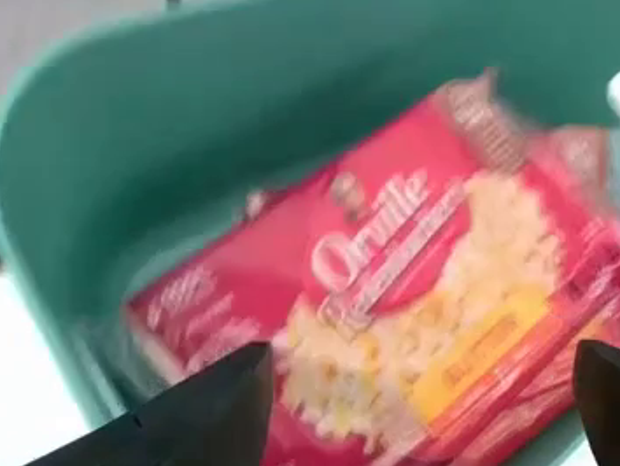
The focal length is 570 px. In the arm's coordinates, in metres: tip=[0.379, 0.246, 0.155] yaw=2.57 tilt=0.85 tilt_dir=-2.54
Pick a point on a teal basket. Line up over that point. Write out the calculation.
Teal basket: at (74, 148)
Where the gripper would land: (299, 436)
Error right in the picture ≈ -0.078 m
Error up in the picture ≈ 0.068 m
Picture right, in the arm's axes = (cos(yaw), sin(yaw)) = (cos(2.57), sin(2.57)) = (-0.841, 0.541)
Picture up, in the arm's axes = (-sin(yaw), cos(yaw)) = (-0.541, -0.841)
Move = error right × picture right + error up × picture up = -0.078 × (-0.841, 0.541) + 0.068 × (-0.541, -0.841) = (0.029, -0.099) m
Target = tip + move = (0.379, 0.246) + (0.029, -0.099) = (0.408, 0.147) m
Distance to move = √(0.029² + (-0.099)²) = 0.103 m
Already lined up (within 0.02 m)? 0.103 ≥ 0.02, so no
